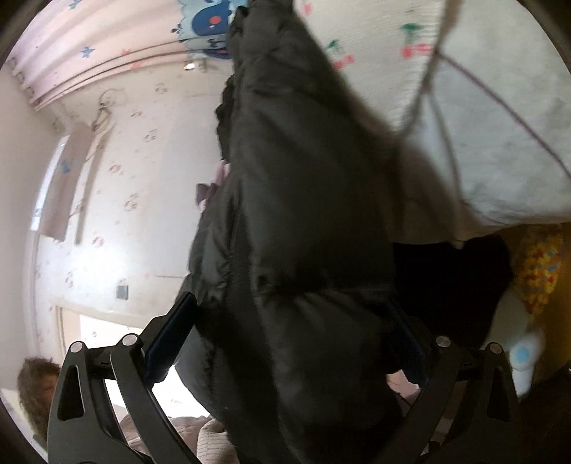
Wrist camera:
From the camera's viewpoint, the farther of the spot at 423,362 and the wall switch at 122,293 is the wall switch at 122,293.
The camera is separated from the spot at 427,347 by 2.3 inches.
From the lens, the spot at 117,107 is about 50.6 inches away.
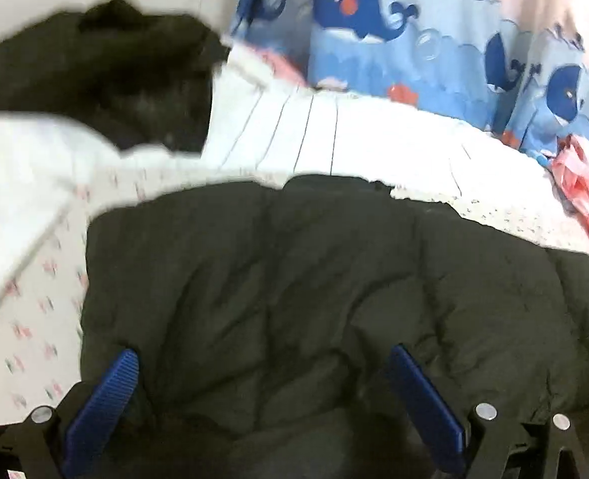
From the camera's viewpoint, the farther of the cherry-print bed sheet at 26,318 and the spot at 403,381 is the cherry-print bed sheet at 26,318.
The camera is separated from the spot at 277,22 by 28.6 inches.
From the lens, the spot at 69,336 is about 6.8 inches away.
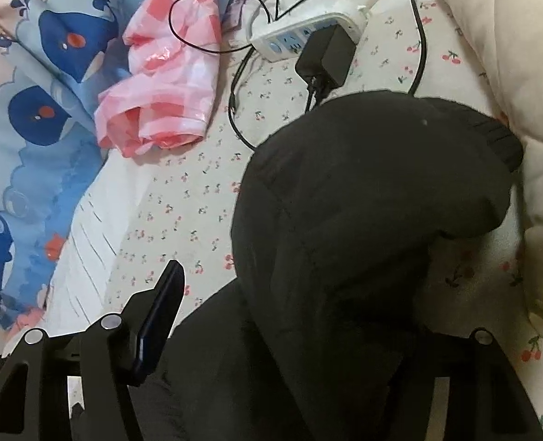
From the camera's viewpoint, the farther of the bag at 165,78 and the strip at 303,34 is the bag.
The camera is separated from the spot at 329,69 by 9.9 inches.
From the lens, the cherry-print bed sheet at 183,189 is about 13.9 inches away.
